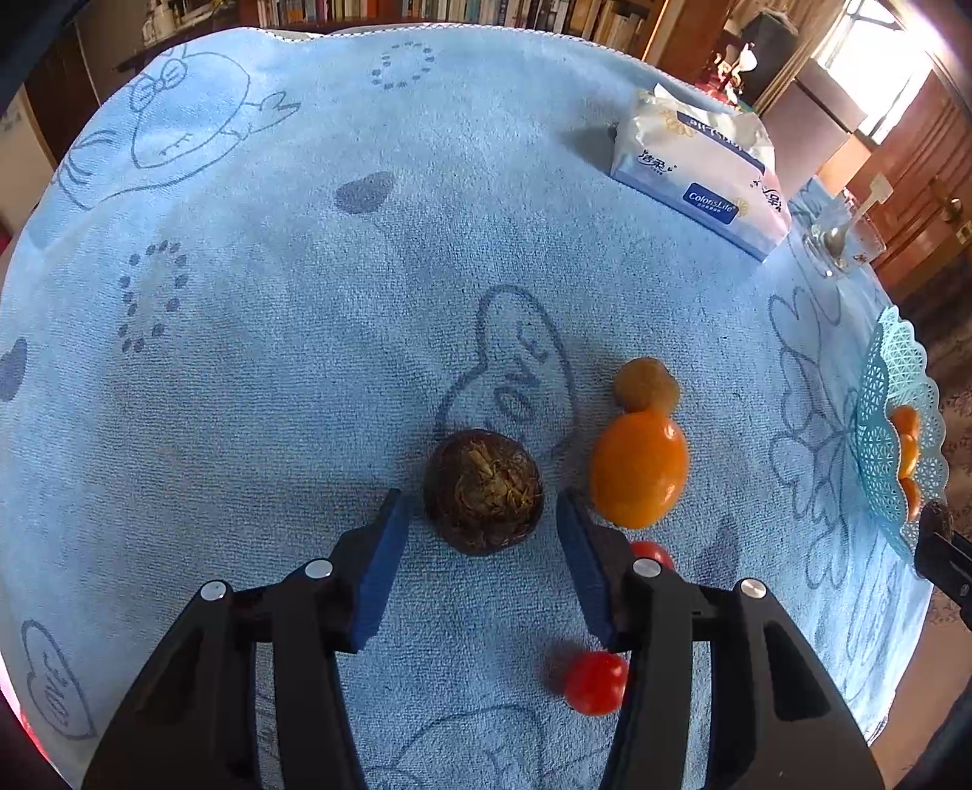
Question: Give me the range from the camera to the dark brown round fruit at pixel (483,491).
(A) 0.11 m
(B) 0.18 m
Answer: (A)

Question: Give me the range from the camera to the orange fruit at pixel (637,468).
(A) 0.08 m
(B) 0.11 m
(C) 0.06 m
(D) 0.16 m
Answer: (B)

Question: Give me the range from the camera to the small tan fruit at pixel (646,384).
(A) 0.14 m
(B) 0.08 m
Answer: (A)

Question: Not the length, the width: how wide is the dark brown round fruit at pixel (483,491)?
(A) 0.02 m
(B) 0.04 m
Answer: (B)

